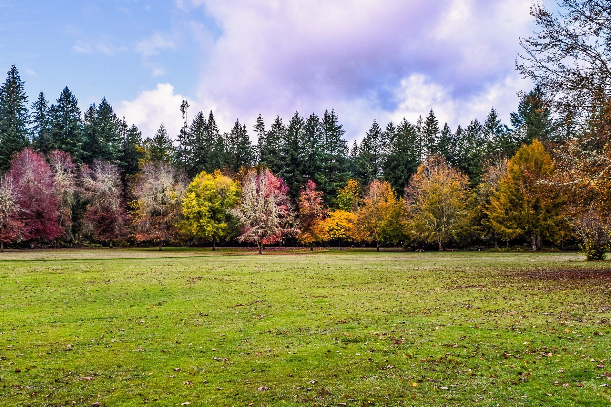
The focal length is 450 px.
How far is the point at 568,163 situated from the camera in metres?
24.5

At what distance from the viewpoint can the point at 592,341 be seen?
11.6m

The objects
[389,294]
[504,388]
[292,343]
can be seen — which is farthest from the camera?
[389,294]

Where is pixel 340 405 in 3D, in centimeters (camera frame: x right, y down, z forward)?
(55, 326, 717)

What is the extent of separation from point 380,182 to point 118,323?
230ft

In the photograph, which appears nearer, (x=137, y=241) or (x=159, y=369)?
(x=159, y=369)

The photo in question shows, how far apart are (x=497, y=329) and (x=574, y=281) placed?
14092 millimetres

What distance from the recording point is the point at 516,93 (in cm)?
2504

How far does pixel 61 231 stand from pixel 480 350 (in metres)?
65.9

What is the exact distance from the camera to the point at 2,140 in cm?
7211

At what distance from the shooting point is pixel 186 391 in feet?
24.9

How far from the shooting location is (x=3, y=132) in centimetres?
7413

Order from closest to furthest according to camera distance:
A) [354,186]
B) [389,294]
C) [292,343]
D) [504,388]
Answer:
[504,388]
[292,343]
[389,294]
[354,186]

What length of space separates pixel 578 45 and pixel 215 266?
26.0 meters

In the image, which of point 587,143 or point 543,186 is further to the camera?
point 543,186

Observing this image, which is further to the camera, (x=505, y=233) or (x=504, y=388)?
(x=505, y=233)

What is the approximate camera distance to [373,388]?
26.2ft

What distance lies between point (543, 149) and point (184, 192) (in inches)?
2004

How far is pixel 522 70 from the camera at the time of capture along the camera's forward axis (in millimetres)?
22848

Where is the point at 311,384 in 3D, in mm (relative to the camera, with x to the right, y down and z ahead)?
(91, 3338, 8197)

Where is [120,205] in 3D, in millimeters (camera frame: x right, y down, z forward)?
(-30997, 272, 73132)

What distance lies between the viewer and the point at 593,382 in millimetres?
8446

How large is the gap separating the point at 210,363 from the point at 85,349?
342cm
